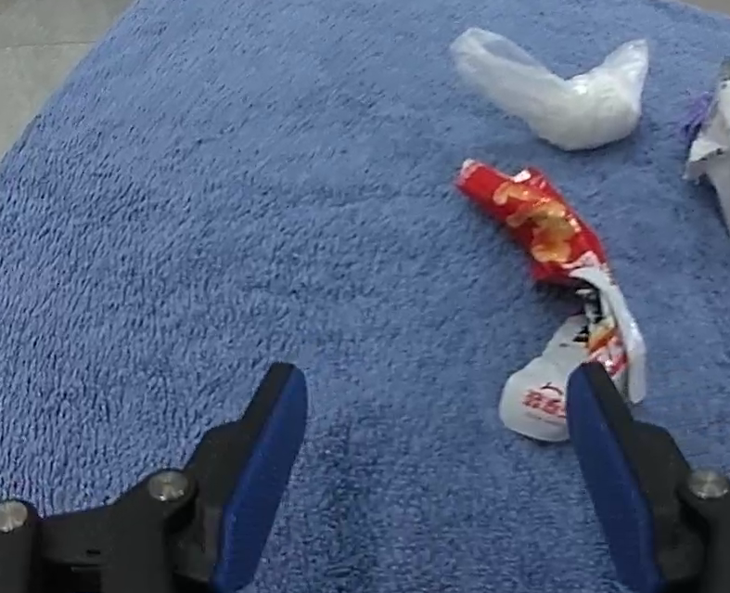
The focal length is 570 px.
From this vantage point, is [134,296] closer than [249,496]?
No

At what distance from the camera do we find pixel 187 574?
0.070m

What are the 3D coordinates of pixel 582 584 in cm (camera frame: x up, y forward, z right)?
(-7.8, 12.9, 5.4)

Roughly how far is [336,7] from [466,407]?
0.251m

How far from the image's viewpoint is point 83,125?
0.231 meters

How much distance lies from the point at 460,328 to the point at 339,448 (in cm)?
5.4

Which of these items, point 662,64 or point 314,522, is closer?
point 314,522

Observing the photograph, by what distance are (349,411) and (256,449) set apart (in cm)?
6.5

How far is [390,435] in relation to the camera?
0.506ft

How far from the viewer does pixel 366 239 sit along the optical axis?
19.5 cm

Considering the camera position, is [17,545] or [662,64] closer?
[17,545]

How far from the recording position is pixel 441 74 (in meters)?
0.262

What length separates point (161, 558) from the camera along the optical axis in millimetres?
69

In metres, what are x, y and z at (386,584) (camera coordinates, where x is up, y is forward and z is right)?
(-0.072, 0.130, 0.003)

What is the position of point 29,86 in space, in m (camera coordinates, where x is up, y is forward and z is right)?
(0.444, 1.081, -0.790)

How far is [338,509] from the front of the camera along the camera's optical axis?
0.462ft

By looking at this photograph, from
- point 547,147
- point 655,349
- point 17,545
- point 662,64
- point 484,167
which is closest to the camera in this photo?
point 17,545

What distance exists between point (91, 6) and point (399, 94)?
1513 mm

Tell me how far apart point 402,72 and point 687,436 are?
0.206 metres

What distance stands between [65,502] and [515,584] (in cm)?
12.0

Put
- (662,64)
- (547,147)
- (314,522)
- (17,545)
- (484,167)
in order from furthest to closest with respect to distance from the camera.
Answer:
(662,64) > (547,147) > (484,167) > (314,522) > (17,545)

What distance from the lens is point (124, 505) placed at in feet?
0.257

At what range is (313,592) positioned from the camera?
5.02 inches
